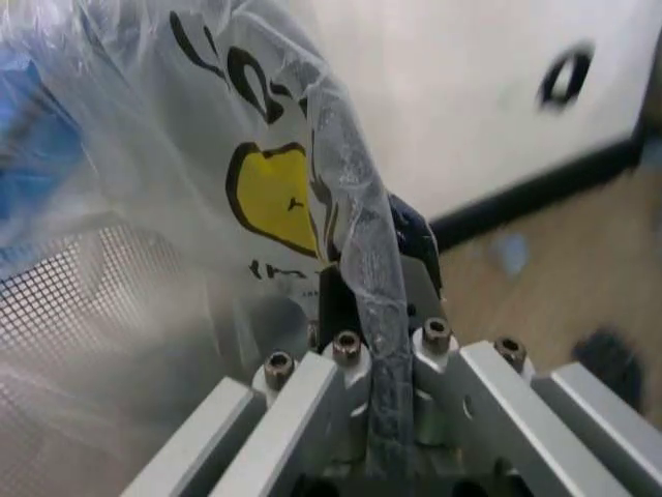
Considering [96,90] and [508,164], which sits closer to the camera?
[96,90]

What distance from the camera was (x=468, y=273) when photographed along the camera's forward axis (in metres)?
0.467

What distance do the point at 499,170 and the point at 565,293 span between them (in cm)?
14.0

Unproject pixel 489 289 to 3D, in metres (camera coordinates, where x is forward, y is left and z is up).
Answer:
(0.445, -0.216, -0.040)

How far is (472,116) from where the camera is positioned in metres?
0.396

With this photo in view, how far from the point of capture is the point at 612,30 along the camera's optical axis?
362 mm

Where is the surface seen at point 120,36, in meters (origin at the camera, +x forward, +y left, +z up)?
(0.129, 0.081, 0.062)

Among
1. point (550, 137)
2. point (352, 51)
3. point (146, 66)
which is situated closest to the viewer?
point (146, 66)

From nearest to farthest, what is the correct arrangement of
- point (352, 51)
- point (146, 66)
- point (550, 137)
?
point (146, 66) < point (352, 51) < point (550, 137)

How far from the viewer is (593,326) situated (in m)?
0.379

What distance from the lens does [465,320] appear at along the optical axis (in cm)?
43.5

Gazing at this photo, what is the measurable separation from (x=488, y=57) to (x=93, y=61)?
0.367m

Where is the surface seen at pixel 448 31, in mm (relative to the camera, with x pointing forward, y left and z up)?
(343, -125, 168)

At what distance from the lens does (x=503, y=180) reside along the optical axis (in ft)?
1.475

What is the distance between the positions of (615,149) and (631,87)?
66mm

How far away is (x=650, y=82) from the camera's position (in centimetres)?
40.1

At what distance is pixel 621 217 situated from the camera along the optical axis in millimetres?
430

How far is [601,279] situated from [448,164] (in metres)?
0.211

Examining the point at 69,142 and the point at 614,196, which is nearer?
the point at 69,142

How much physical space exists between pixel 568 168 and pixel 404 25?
0.940ft

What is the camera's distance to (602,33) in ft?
1.187

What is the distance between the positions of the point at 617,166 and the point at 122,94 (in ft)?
1.896

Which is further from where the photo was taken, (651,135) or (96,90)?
(651,135)
